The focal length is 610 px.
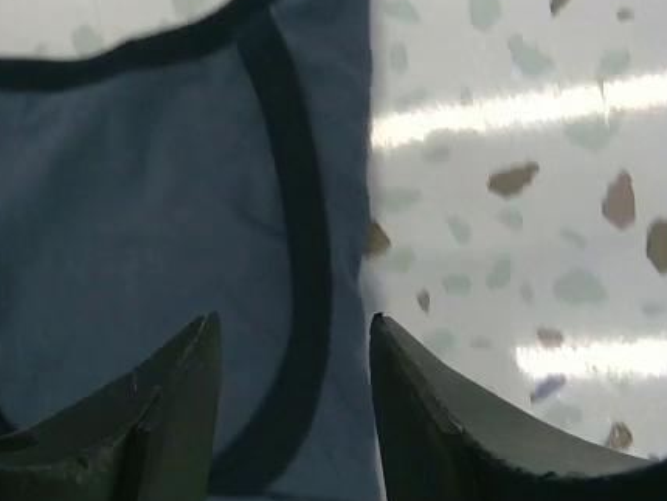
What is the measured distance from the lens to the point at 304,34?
237mm

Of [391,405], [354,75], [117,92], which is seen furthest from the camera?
[117,92]

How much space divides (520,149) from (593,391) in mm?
100

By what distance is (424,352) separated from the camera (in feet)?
0.387

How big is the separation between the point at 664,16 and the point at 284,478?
236 millimetres

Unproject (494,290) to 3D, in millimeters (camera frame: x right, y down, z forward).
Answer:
(64, 16, 248)

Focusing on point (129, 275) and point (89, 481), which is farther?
point (129, 275)

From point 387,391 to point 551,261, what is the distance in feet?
0.476

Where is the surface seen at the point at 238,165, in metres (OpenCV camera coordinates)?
(-0.040, -0.035, 0.252)

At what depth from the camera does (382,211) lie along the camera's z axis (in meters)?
0.250

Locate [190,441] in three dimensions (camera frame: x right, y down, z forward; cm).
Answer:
(-2.5, 3.4, 10.6)

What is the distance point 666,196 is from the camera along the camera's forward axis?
0.233 m

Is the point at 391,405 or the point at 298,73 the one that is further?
the point at 298,73

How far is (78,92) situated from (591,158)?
0.702 feet

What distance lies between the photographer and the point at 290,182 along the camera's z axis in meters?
0.248

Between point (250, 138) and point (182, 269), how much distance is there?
0.064 meters

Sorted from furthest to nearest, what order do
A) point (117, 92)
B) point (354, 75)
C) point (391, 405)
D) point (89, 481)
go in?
1. point (117, 92)
2. point (354, 75)
3. point (391, 405)
4. point (89, 481)

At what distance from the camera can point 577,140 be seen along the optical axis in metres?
0.235

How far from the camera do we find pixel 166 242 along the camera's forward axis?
263 mm

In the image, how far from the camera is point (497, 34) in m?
0.234

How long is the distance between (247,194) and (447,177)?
0.081 metres

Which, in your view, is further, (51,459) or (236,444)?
(236,444)

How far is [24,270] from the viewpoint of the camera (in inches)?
10.89
